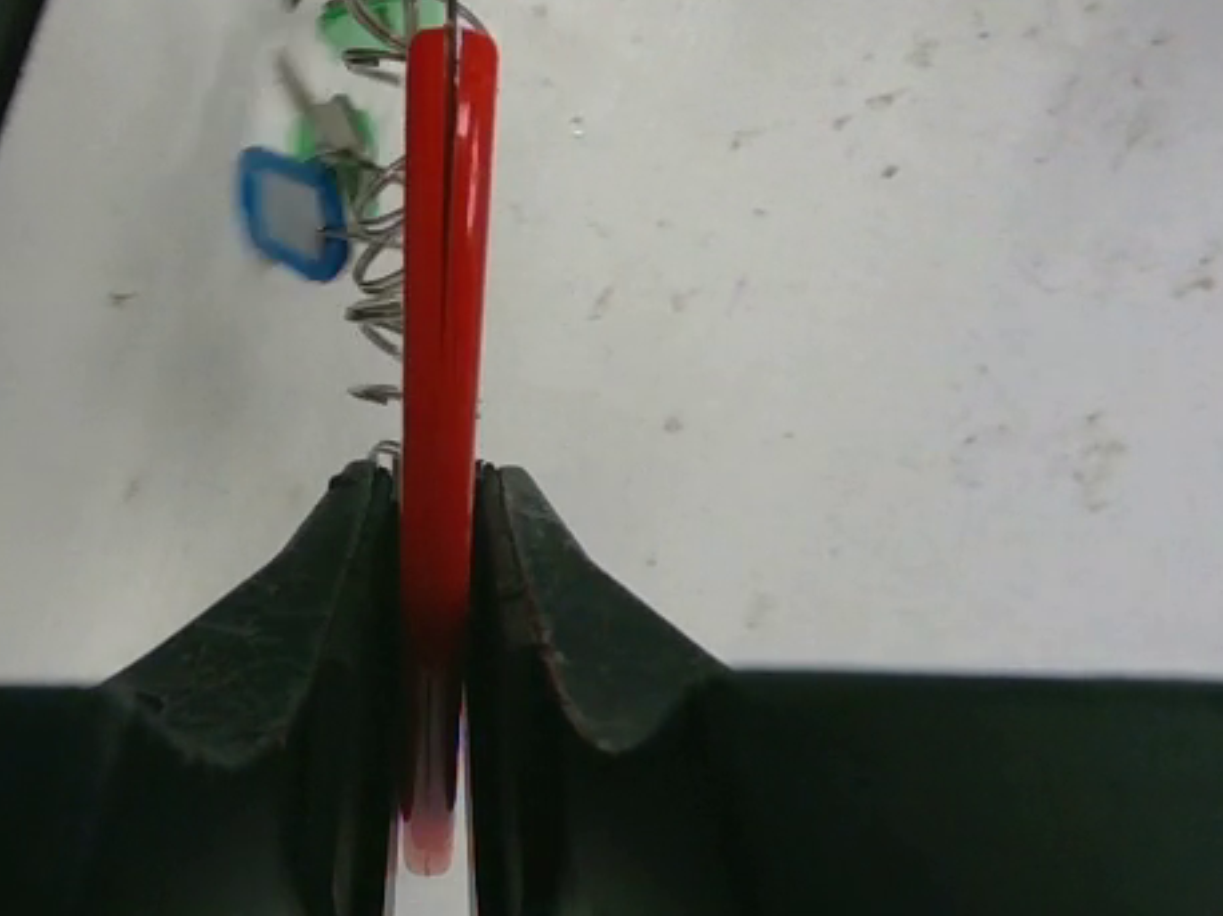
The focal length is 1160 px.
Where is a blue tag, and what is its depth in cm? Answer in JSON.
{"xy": [287, 190], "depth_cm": 28.3}
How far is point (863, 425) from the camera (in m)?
0.353
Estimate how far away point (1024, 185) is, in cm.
34.2
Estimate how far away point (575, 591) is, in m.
0.096
